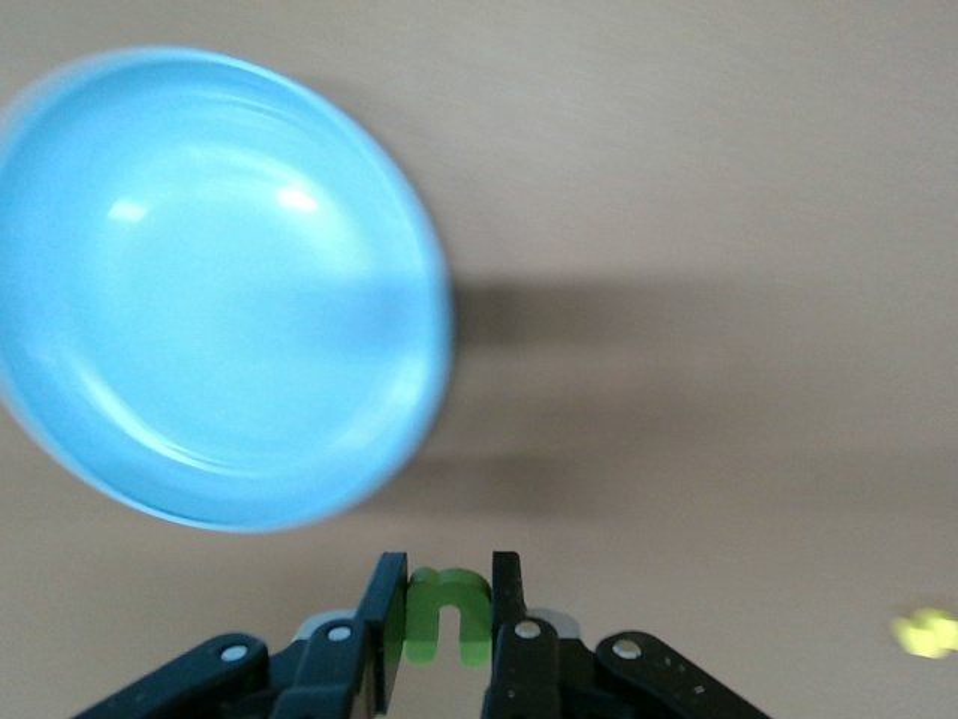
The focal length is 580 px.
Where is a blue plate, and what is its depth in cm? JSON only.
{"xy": [228, 322], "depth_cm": 25.8}
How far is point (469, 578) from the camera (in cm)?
15.0
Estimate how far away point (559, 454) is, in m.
0.27
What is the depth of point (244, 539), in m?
0.29
